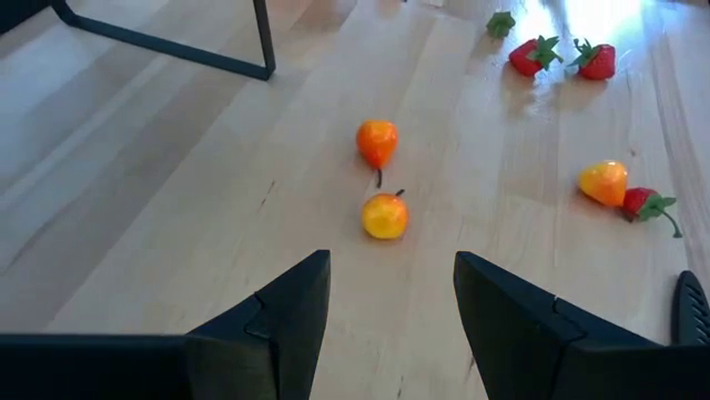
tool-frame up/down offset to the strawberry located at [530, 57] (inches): up 2.8
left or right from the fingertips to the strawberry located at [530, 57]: right
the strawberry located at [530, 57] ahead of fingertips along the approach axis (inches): 10.7
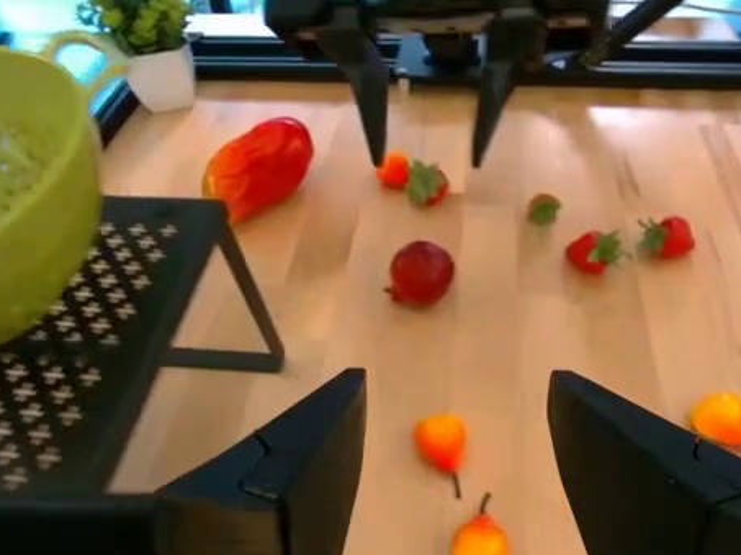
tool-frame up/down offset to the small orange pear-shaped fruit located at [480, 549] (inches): down 6.4
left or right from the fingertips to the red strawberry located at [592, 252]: right
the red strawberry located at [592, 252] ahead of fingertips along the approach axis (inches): 11.8
